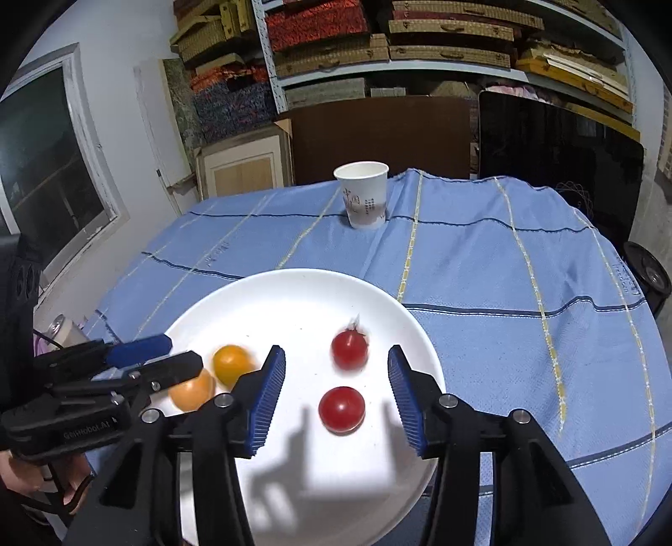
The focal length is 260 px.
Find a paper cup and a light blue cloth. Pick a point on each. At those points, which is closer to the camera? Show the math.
Paper cup: pixel (363, 194), depth ≈ 31.6 cm
Light blue cloth: pixel (483, 269), depth ≈ 26.1 cm
Comparison: 26.1 < 31.6
Closer: light blue cloth
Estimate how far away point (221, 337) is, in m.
0.236
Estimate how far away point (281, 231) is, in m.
0.398
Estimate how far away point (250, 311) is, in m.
0.248
